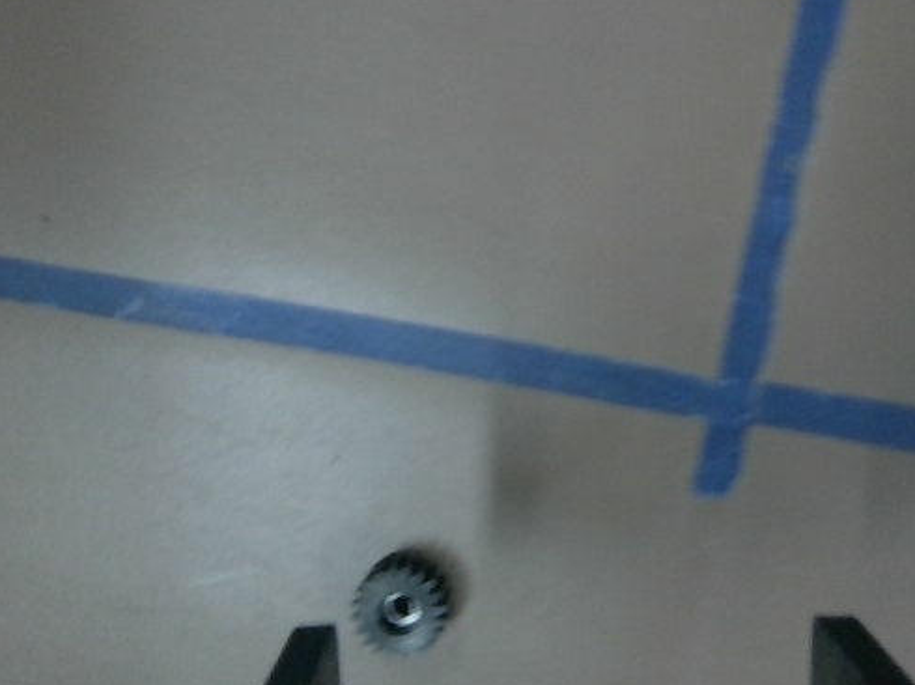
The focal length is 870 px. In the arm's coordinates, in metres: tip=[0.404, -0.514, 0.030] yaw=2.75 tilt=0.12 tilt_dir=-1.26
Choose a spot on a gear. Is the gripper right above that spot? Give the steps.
Gear: pixel (400, 605)
Going straight down, the gripper lands at: (571, 582)
Error right in the image ≈ -0.039 m
Error up in the image ≈ -0.004 m
Image right, in the arm's axes = (cos(yaw), sin(yaw)) = (cos(2.75), sin(2.75)) = (-0.924, 0.382)
Image up, in the arm's axes = (-sin(yaw), cos(yaw)) = (-0.382, -0.924)
Move = error right × image right + error up × image up = -0.039 × (-0.924, 0.382) + (-0.004) × (-0.382, -0.924) = (0.038, -0.011) m
Target = tip + move = (0.404, -0.514) + (0.038, -0.011) = (0.442, -0.525) m
Distance to move = √(0.038² + (-0.011)²) = 0.040 m
Lined up (within 0.02 m)? 0.040 ≥ 0.02, so no
